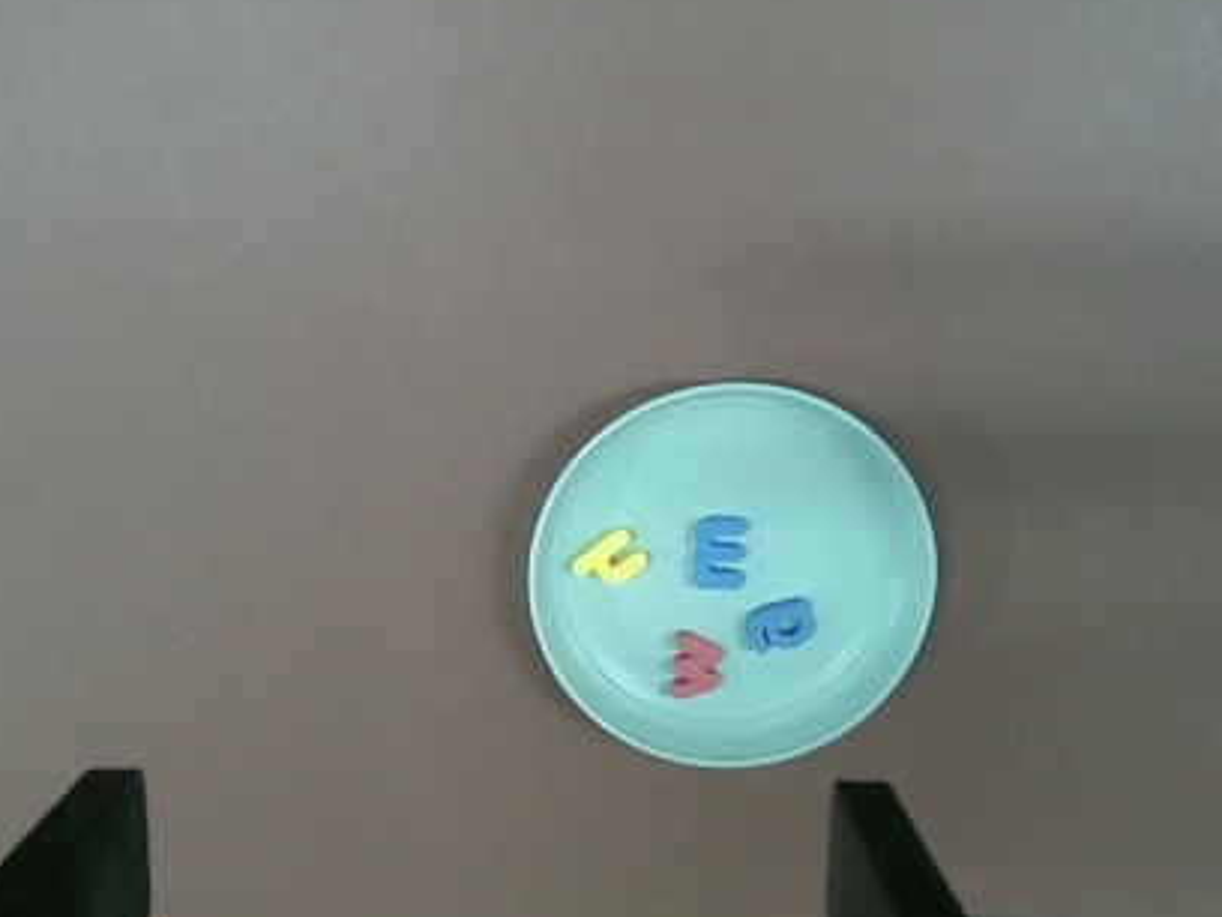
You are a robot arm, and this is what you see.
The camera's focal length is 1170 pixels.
The distance between the lens and the green plate is 596 mm.
The green plate is approximately 200 mm in width.
